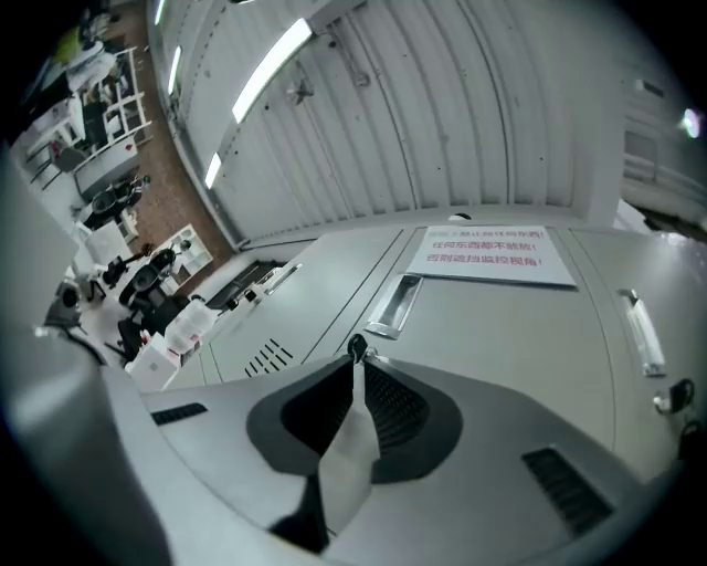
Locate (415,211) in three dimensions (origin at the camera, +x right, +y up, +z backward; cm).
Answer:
(52.5, 58.7, -137.9)

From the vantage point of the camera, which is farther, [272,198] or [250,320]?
[272,198]

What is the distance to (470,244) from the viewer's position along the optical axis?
228mm

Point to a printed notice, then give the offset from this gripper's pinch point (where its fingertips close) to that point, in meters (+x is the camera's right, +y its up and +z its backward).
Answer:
(493, 255), offset (0.195, 0.083, -0.085)

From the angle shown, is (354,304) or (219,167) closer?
(354,304)

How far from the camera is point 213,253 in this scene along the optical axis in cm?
359.1

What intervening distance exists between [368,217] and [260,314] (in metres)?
1.621

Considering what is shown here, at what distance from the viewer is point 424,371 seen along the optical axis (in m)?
0.076

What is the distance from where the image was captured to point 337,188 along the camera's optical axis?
1.689 meters

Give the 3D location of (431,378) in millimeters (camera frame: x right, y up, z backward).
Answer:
(36, -48, -69)

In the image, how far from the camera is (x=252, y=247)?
11.942 feet

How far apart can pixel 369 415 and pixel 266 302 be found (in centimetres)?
29.5

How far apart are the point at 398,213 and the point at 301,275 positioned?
53.76 inches

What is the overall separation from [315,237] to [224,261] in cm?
357.8

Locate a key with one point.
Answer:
[358, 346]

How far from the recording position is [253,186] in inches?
93.98

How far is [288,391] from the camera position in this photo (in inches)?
2.44

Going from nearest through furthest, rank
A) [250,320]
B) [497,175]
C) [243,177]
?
[250,320] < [497,175] < [243,177]

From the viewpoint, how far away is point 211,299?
2.996 m
